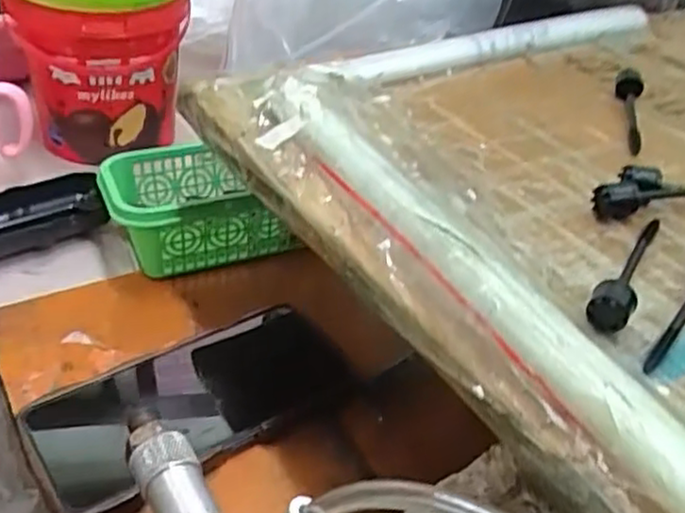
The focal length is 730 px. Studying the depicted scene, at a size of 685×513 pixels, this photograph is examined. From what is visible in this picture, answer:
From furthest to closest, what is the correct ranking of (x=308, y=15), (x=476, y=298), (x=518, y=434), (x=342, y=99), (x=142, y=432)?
(x=308, y=15)
(x=342, y=99)
(x=142, y=432)
(x=476, y=298)
(x=518, y=434)

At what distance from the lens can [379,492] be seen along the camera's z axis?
214 mm

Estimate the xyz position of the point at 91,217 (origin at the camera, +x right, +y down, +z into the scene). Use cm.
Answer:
(-17.5, -2.7, 50.7)

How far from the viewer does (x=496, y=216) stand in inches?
12.39

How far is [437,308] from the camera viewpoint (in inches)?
10.13

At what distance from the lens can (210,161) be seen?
519mm

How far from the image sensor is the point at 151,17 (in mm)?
518

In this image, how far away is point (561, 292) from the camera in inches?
10.84

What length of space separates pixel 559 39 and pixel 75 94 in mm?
348

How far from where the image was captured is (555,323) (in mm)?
233

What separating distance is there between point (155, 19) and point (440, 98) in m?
0.23

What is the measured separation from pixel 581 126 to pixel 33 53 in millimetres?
385

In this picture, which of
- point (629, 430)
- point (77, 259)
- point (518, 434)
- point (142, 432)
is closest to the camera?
point (629, 430)

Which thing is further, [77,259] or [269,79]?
[77,259]

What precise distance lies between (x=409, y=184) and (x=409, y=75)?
0.447 ft

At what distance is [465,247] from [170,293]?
0.25 metres

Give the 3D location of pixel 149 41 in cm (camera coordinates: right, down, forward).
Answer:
(-14.1, -15.8, 53.0)

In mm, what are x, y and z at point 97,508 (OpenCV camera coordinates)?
(-110, 113, 326)

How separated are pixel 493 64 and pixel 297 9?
0.26 meters

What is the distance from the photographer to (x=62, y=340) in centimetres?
41.7

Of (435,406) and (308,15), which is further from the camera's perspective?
(308,15)

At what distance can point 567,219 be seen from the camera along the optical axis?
31.8 centimetres

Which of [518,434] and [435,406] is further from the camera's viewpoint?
[435,406]
